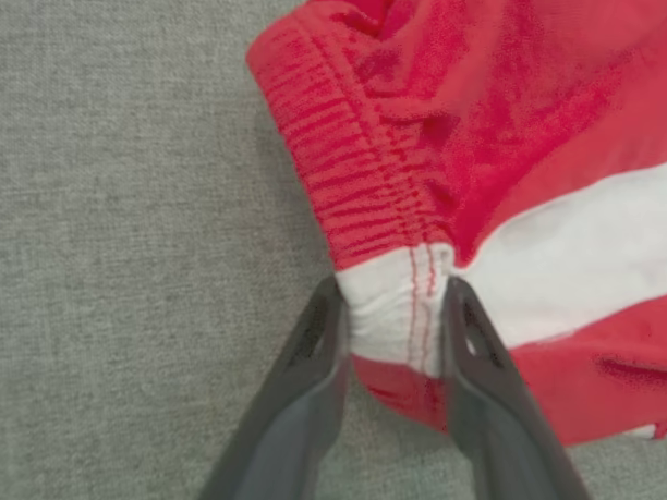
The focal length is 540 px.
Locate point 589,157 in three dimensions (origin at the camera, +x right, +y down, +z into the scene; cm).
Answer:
(5.7, -2.1, 11.4)

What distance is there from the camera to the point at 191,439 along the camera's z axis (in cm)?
11.7

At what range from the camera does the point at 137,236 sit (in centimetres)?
12.7

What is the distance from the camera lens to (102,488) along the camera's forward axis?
11.1cm

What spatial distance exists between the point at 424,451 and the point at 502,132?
0.08 meters

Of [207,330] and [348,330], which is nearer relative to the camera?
[348,330]

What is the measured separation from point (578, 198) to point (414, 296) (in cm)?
4.8

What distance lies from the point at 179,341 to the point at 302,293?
1.19 inches

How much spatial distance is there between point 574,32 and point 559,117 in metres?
0.02

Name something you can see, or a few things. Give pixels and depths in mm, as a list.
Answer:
- gathered waistband [344, 172]: 101 mm

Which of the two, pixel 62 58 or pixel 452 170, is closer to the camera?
pixel 452 170

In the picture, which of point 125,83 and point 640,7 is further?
point 125,83

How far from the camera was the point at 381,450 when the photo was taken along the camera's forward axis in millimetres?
125

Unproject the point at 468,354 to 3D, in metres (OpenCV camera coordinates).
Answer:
(0.021, 0.016, 0.080)

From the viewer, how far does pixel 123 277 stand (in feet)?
0.41

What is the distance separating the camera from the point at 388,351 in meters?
0.10

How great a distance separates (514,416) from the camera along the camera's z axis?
0.225 ft

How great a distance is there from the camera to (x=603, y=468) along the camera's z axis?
137 millimetres
